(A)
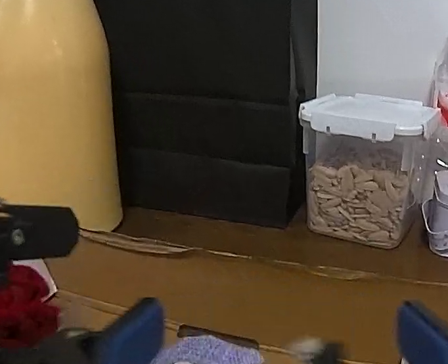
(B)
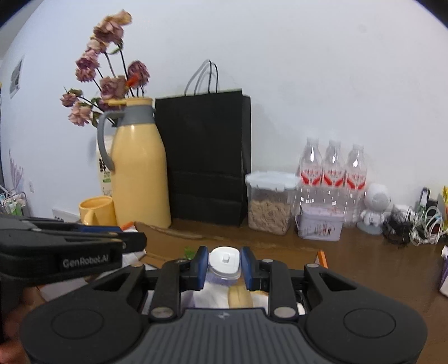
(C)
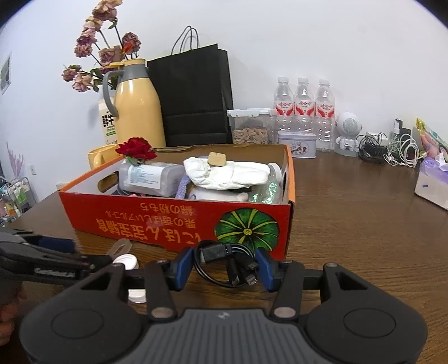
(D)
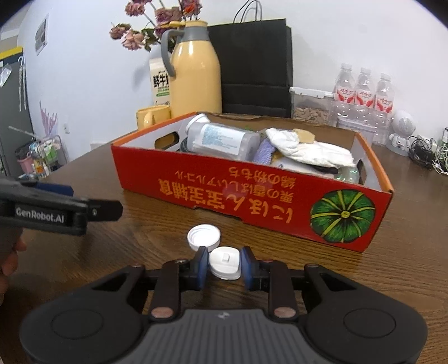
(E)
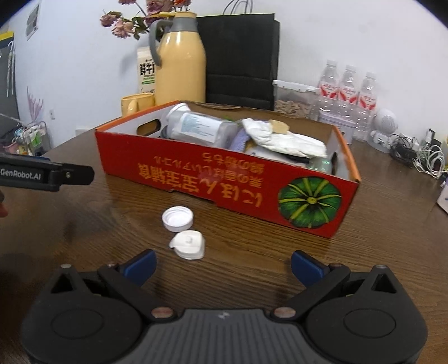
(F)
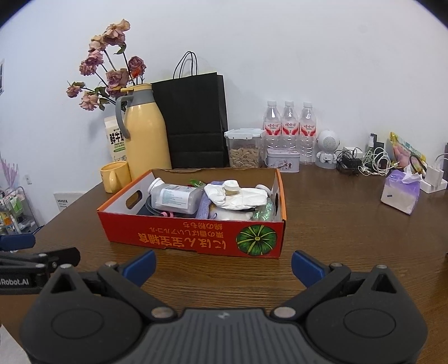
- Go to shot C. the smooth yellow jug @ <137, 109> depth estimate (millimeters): 459
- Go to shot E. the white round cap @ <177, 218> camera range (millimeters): 198
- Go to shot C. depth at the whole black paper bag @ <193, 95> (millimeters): 534
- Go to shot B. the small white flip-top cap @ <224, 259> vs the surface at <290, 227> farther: surface at <290, 227>
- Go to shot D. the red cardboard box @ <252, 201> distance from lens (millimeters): 193
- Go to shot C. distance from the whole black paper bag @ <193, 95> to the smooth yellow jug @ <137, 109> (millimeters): 167
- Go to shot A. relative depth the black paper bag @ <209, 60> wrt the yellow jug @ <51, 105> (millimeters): 63
